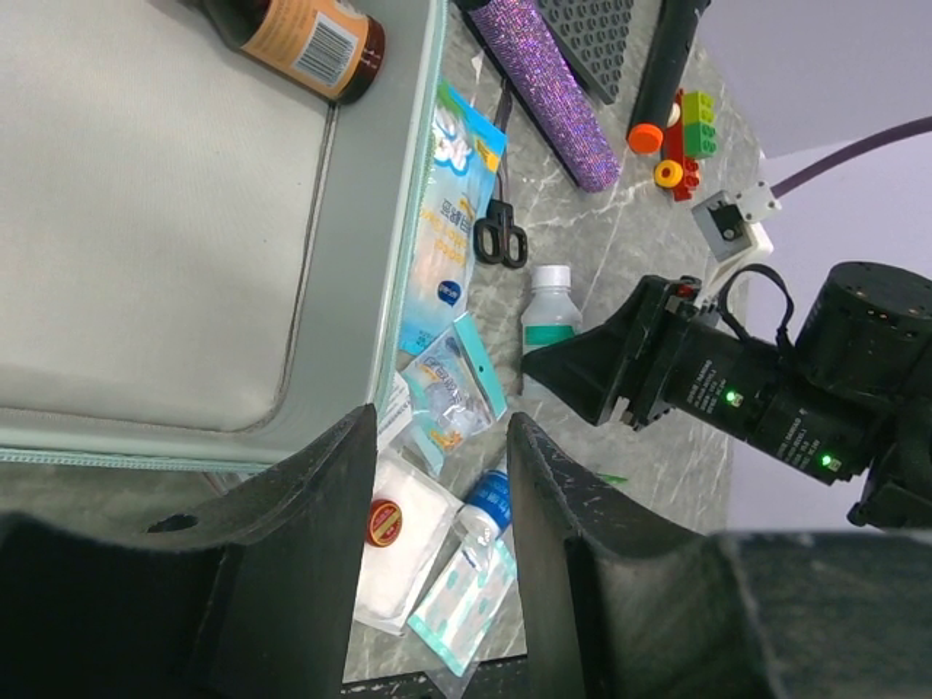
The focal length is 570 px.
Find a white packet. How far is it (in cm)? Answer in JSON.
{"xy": [393, 574], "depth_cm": 32.7}
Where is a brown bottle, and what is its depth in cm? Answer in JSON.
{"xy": [328, 47], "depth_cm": 26.8}
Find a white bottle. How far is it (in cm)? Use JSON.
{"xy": [551, 319], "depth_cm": 42.1}
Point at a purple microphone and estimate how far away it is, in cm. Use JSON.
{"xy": [513, 29], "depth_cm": 38.7}
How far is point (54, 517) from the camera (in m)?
0.23
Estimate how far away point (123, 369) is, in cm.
24.3
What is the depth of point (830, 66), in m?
0.71
